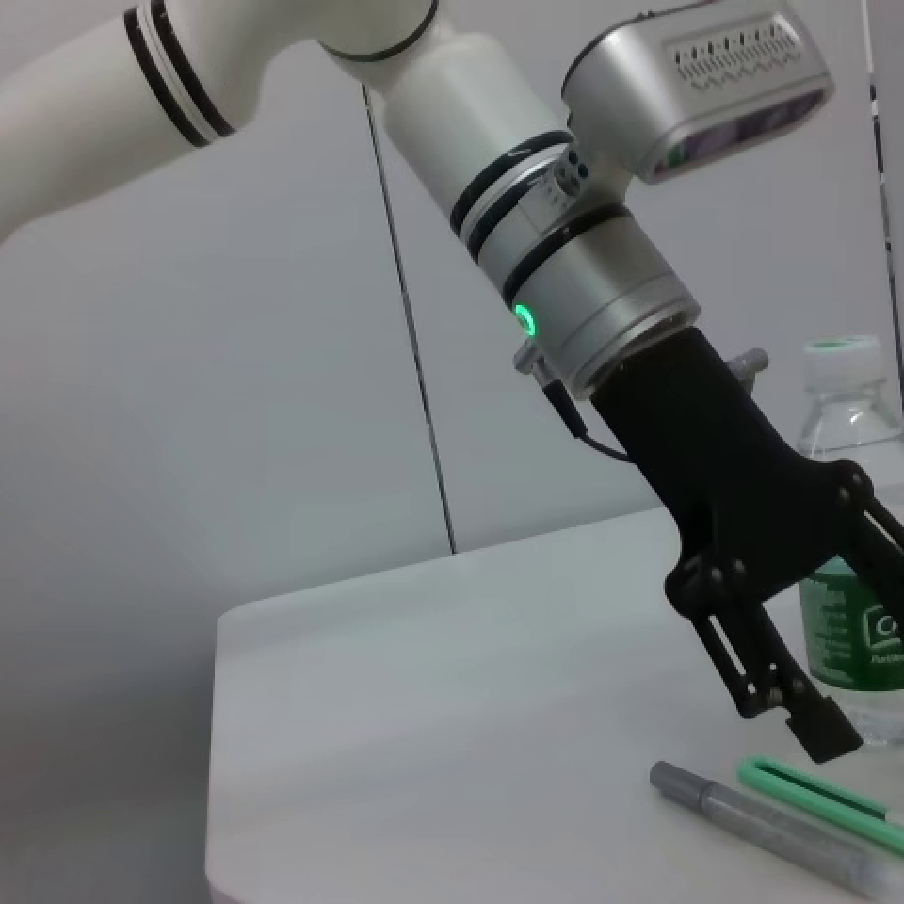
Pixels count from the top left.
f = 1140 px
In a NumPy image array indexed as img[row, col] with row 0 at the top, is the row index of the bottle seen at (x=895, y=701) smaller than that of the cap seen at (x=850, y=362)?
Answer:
No.
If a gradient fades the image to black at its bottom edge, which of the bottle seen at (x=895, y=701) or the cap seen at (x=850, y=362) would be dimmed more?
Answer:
The bottle.
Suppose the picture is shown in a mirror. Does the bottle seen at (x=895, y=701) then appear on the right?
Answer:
No.
